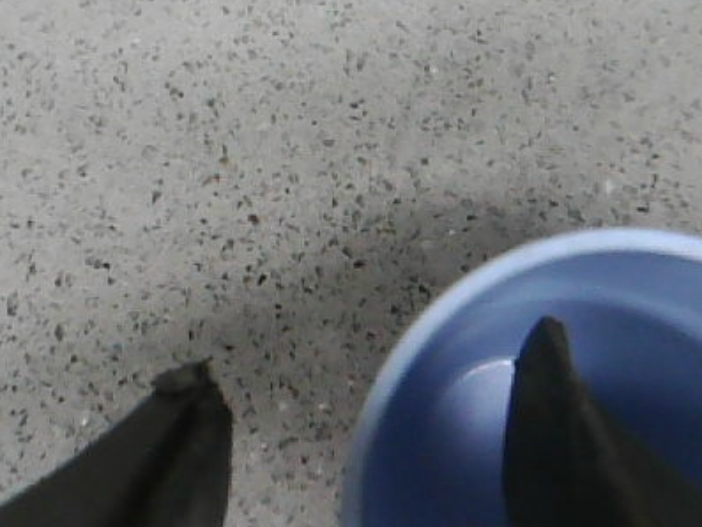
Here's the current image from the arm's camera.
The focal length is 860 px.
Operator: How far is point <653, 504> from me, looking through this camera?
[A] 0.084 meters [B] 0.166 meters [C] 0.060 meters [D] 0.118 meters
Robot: A
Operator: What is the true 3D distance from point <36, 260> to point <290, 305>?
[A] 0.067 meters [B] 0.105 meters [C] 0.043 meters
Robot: A
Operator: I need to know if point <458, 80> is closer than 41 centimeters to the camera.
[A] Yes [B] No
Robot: A
